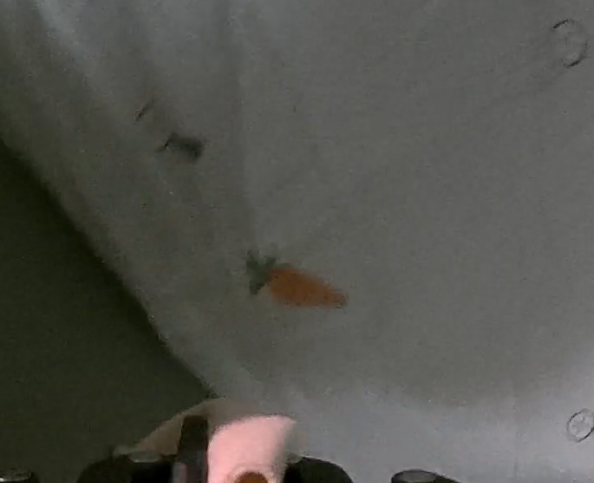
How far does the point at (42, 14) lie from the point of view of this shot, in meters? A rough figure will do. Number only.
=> 0.38
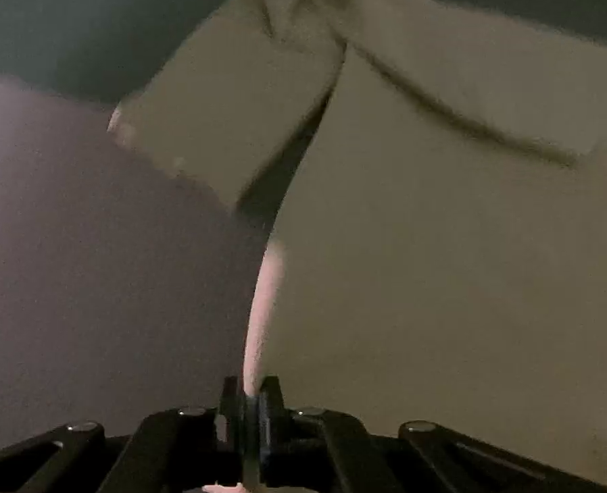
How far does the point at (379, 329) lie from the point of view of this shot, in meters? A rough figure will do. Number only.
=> 0.19
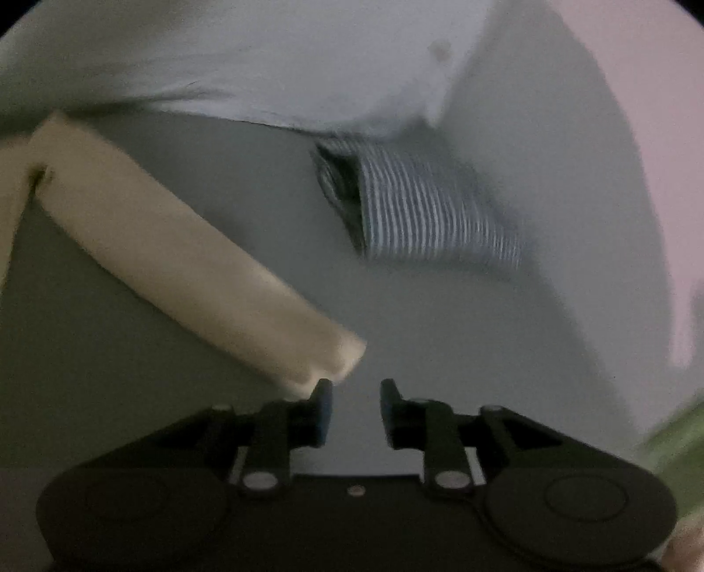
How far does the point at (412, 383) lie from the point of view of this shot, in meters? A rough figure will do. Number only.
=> 0.26
